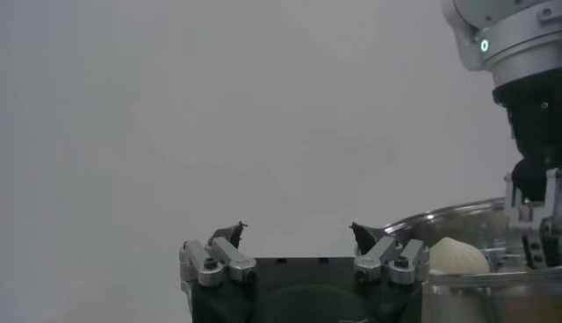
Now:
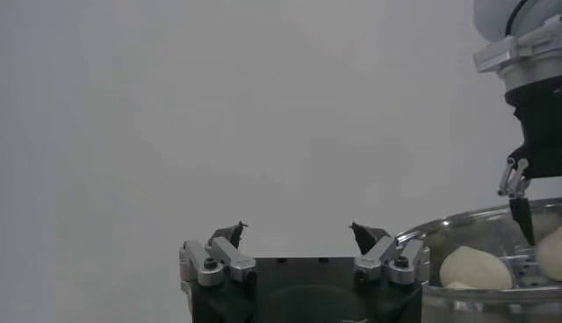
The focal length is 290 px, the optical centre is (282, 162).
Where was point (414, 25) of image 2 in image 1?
[406, 24]
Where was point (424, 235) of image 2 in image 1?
[409, 227]
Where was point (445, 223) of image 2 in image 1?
[430, 217]
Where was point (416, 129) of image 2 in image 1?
[406, 126]
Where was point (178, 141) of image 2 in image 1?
[172, 135]
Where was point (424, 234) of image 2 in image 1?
[409, 226]
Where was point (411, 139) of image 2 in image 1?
[400, 136]
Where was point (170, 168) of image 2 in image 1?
[164, 162]
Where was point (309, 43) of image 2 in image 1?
[302, 40]
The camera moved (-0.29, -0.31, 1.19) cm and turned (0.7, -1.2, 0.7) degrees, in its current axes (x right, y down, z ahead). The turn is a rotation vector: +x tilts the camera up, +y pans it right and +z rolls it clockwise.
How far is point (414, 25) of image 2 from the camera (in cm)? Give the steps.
In image 1: (406, 24)
Lens distortion: small
Without the rotation = (406, 24) rotated by (-0.7, 1.2, -0.7) degrees = (411, 26)
Shift in x = 411 - 414 = -3 px, too small to triangulate
Depth: about 63.5 cm
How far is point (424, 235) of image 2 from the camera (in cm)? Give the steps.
In image 1: (409, 227)
Lens distortion: small
Without the rotation = (409, 227) rotated by (-0.7, 1.2, -0.7) degrees = (417, 230)
Shift in x = 417 - 424 = -7 px, too small to triangulate
Depth: about 42.3 cm
